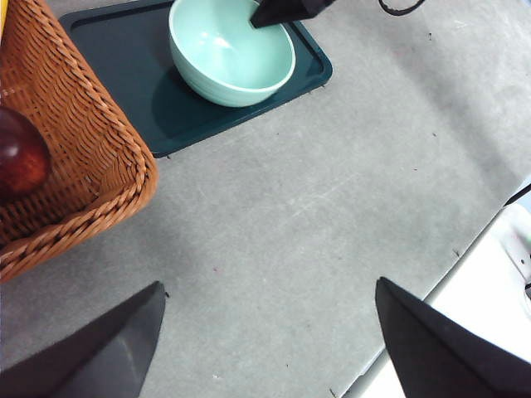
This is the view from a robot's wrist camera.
The lateral and vertical move bringing the gripper in line with the apple at (25, 153) is 15.5 centimetres left and 1.5 centimetres up.
The forward offset of the apple at (25, 153) from the gripper's fingertips along the approach axis is 12.7 centimetres.
